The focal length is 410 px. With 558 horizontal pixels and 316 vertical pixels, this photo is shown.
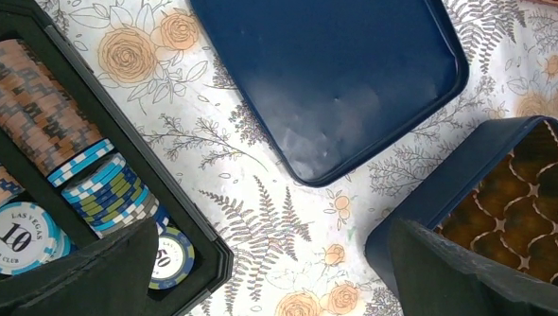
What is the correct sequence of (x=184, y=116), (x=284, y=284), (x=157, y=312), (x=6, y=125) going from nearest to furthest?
(x=6, y=125), (x=157, y=312), (x=184, y=116), (x=284, y=284)

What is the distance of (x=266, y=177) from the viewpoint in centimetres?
31.8

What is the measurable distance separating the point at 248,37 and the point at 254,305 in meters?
0.208

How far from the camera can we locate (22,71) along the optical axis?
214 millimetres

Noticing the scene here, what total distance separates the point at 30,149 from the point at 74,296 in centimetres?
16.1

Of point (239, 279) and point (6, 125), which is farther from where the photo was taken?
point (239, 279)

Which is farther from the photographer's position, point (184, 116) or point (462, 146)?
point (462, 146)

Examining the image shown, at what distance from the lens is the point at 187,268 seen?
256 millimetres

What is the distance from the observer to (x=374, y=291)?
0.347 meters

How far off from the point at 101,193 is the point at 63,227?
34 mm

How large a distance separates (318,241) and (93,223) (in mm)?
175

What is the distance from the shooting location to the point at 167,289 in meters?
0.253

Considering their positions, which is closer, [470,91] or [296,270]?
[296,270]

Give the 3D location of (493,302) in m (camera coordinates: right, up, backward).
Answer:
(0.042, -0.028, -0.077)

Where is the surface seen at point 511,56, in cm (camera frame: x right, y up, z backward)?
(21.7, 9.5, -38.1)

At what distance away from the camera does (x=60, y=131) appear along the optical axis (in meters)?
0.217

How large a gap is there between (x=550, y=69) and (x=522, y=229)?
16.4cm

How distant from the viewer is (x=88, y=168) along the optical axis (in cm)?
24.1

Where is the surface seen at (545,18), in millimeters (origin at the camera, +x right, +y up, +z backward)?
(255, 133, -391)

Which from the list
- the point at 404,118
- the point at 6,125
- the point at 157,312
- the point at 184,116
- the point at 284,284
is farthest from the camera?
the point at 404,118

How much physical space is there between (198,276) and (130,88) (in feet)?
0.459

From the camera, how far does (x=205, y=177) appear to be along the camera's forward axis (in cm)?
30.6

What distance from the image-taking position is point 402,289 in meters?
0.132
